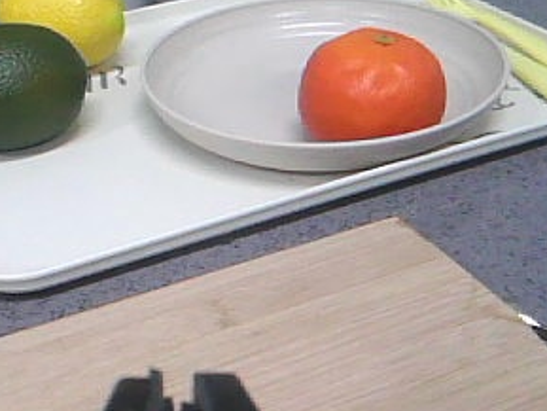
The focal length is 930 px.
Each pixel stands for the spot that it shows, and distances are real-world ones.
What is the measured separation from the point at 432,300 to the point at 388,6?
0.945 ft

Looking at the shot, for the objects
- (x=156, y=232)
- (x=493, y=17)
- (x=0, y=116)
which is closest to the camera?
(x=156, y=232)

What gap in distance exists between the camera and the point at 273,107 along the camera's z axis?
533 millimetres

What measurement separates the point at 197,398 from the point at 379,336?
0.772 ft

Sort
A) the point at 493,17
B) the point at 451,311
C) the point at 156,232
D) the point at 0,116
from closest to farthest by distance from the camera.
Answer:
the point at 451,311, the point at 156,232, the point at 0,116, the point at 493,17

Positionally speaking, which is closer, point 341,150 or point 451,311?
point 451,311

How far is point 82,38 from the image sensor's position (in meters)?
0.540

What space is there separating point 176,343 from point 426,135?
0.564 ft

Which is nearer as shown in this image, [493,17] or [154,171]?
[154,171]

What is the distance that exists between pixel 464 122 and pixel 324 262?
12.2 centimetres

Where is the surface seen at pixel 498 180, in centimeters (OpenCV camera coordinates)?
(10.8, -1.2, 46.3)

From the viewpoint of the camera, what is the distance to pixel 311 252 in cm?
38.7

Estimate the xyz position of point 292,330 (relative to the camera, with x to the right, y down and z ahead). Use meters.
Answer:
(0.007, 0.046, 0.345)

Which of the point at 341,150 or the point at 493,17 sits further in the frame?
the point at 493,17

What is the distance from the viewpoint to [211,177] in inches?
18.33

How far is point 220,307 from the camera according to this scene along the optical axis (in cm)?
35.6

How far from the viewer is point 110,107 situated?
1.753 feet

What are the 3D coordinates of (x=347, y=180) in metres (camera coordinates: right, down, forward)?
(0.034, -0.011, 0.439)

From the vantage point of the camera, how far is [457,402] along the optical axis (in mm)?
314

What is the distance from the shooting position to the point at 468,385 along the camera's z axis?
32.1cm

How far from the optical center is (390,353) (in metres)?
0.334

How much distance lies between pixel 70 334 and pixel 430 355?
0.131 metres

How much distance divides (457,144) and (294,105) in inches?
4.16
